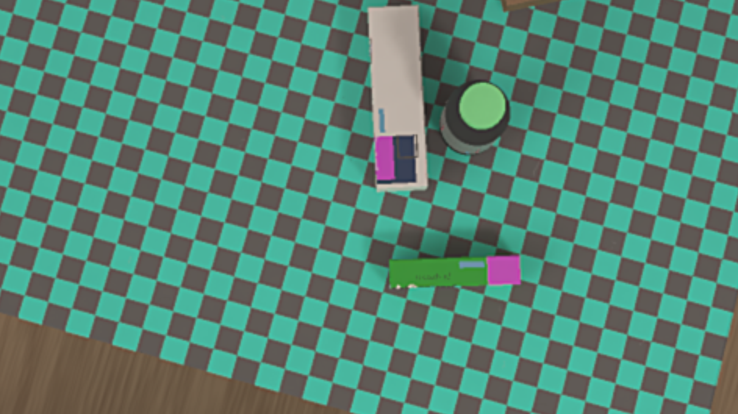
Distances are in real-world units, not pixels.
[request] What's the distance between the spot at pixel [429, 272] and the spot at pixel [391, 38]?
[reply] 175 mm
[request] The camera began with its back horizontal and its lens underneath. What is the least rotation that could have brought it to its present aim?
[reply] 3°
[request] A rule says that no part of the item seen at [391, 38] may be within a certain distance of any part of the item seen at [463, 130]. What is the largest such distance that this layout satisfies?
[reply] 13 mm
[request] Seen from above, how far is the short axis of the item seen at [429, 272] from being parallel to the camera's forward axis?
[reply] 2°
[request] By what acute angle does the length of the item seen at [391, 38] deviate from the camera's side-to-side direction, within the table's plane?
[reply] 87°
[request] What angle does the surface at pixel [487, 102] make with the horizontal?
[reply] 0°
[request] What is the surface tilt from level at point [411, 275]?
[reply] 0°
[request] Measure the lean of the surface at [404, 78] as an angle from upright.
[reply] 90°
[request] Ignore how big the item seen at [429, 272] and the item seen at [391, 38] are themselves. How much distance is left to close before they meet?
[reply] 52 mm
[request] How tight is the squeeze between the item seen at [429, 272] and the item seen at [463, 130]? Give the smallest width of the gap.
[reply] 77 mm
